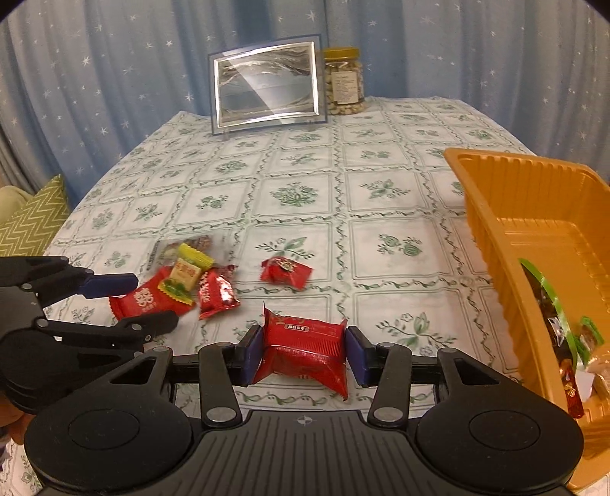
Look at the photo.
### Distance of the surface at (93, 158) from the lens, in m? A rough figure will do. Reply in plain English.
The distance between the lens and the surface at (93, 158) is 0.81 metres.

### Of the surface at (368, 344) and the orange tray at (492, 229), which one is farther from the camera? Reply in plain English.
Seen from the camera, of the orange tray at (492, 229) and the surface at (368, 344) the further one is the orange tray at (492, 229).

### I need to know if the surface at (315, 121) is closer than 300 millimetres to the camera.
no

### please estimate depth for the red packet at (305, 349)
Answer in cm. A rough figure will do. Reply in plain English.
The depth of the red packet at (305, 349) is 13 centimetres.

